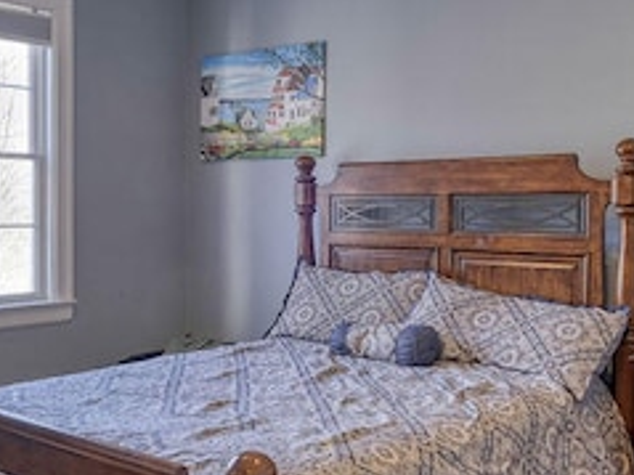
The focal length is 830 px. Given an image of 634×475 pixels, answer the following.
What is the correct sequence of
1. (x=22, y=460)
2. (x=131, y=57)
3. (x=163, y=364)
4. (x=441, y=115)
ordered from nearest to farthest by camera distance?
(x=22, y=460) → (x=163, y=364) → (x=441, y=115) → (x=131, y=57)

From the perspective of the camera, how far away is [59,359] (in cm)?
436

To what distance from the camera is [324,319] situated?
3.83 metres

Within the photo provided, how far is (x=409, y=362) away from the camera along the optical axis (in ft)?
10.7

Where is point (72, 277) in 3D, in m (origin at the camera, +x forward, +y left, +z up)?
(4.39, 1.32, -0.21)

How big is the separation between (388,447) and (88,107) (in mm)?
2943

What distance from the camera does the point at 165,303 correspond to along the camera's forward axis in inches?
195

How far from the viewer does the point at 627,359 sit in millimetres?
3185

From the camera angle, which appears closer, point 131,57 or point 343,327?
point 343,327

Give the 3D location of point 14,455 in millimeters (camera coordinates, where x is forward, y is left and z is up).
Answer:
(2286, 850, -608)

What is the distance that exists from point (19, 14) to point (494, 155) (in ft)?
7.98

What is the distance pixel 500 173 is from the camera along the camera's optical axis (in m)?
3.66

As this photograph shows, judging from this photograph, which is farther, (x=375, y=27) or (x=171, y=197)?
(x=171, y=197)

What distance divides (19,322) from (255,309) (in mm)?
1295

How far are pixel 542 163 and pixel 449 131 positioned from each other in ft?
1.77

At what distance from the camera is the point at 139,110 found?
187 inches

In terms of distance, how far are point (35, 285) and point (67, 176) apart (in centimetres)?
60

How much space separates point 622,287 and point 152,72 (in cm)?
285

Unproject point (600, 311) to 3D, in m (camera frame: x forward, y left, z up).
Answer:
(3.21, -1.04, -0.27)

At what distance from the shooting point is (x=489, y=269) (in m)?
3.69

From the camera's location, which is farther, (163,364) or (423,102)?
(423,102)

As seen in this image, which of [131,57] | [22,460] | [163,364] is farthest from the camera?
[131,57]

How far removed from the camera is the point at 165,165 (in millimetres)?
4912
